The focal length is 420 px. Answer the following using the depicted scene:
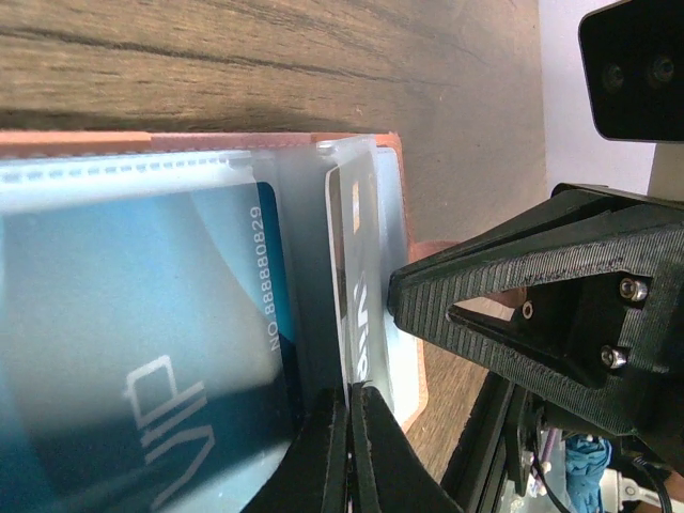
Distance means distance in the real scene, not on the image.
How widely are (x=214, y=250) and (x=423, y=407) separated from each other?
12.7 cm

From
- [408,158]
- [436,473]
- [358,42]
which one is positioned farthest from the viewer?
[436,473]

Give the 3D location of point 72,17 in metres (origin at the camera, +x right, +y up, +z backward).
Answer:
(-0.040, 0.035, -0.060)

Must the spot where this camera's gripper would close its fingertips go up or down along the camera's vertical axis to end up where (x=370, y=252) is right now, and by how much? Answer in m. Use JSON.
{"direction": "up", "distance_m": 0.037}

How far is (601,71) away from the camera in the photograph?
0.134m

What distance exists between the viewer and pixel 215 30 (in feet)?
0.271

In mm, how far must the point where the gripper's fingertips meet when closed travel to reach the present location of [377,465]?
36

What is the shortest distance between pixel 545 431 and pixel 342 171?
384 mm

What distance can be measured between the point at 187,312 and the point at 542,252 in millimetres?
91

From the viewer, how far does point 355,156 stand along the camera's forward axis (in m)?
0.106

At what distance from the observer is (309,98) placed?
0.109 metres

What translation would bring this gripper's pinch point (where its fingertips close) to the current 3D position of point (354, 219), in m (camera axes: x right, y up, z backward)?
(0.001, 0.045, -0.008)

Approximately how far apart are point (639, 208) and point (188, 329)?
123 millimetres

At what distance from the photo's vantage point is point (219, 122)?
3.29 inches

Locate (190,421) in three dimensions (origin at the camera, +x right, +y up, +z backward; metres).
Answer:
(-0.026, -0.027, -0.070)

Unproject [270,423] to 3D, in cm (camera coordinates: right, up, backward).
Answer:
(-1.6, -3.4, -8.7)

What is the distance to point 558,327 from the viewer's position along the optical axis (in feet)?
0.466

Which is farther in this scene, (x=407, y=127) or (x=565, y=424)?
(x=565, y=424)

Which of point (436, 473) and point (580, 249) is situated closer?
point (580, 249)

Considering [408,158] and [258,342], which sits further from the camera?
[408,158]

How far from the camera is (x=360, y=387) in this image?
0.089m

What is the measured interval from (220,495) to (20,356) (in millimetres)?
43

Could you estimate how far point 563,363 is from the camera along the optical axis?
0.420ft

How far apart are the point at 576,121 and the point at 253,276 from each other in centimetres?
61.3

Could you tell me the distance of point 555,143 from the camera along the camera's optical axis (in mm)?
582

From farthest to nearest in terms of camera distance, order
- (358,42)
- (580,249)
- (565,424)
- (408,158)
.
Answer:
(565,424)
(408,158)
(358,42)
(580,249)

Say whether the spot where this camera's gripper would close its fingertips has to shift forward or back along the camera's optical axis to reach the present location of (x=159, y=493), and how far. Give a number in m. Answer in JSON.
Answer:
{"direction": "back", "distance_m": 0.031}
